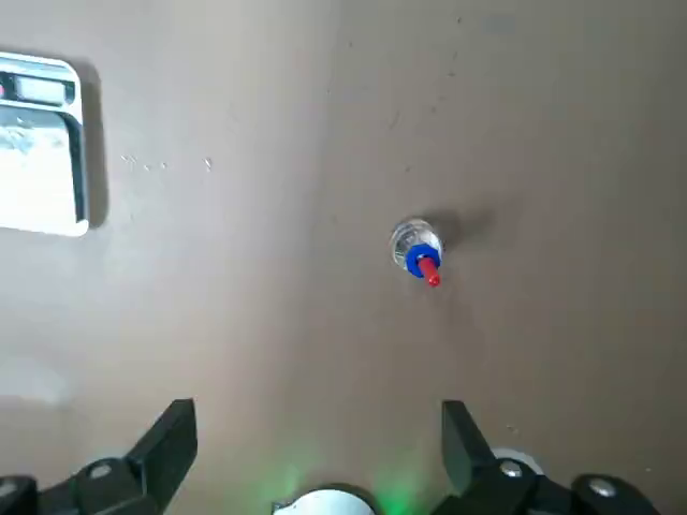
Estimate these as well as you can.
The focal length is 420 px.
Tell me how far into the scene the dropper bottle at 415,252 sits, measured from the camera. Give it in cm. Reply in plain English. The depth of the dropper bottle at 415,252 is 43.1 cm.
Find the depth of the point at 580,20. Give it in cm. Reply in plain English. The estimated depth of the point at 580,20 from the camera is 45.2 cm.
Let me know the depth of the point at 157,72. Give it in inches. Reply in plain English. The point at 157,72 has a depth from the camera of 19.1 in.
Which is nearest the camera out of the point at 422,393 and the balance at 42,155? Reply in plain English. In the comparison between the point at 422,393 and the balance at 42,155, the closer to the camera is the balance at 42,155.
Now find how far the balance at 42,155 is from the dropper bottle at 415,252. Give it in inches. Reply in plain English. Taking depth into account, the dropper bottle at 415,252 and the balance at 42,155 are 17.7 in apart.
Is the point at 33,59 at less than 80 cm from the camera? yes
